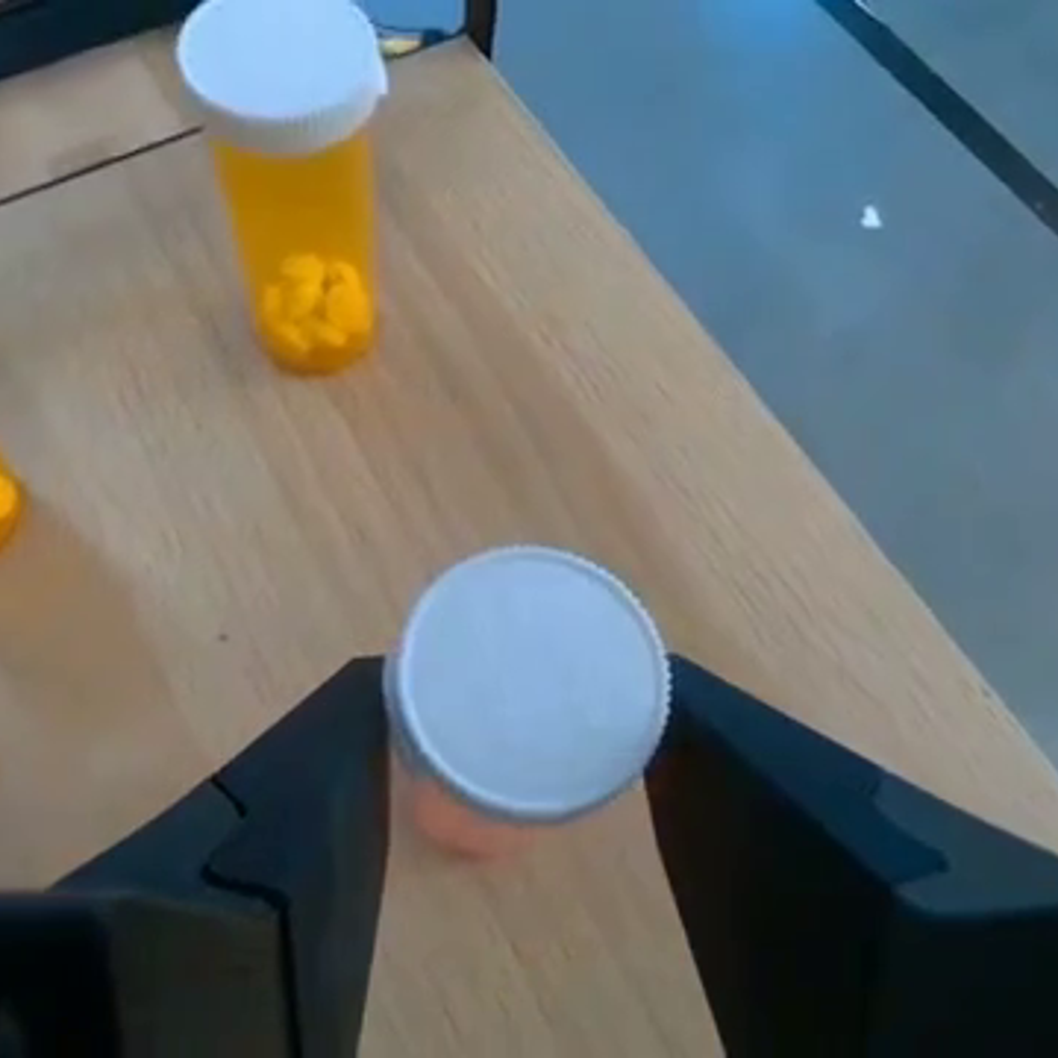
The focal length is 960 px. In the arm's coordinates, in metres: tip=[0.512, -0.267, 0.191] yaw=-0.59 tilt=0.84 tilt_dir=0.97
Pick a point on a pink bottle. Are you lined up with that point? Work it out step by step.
Pink bottle: at (527, 662)
Spot straight below the gripper: (531, 691)
Gap right in the image: about -0.003 m
Gap up in the image: about -0.004 m
Image right, in the arm's axes = (cos(yaw), sin(yaw)) = (cos(-0.59), sin(-0.59)) = (0.831, -0.556)
Image up, in the arm's axes = (-sin(yaw), cos(yaw)) = (0.556, 0.831)
Move = gap right * image right + gap up * image up = -0.003 * (0.831, -0.556) + (-0.004) * (0.556, 0.831) = (-0.005, -0.002) m
New position = tip + move = (0.512, -0.267) + (-0.005, -0.002) = (0.507, -0.269) m
Distance to move = sqrt((-0.005)^2 + (-0.002)^2) = 0.005 m
Lined up (within 0.02 m)? 0.005 < 0.02, so yes
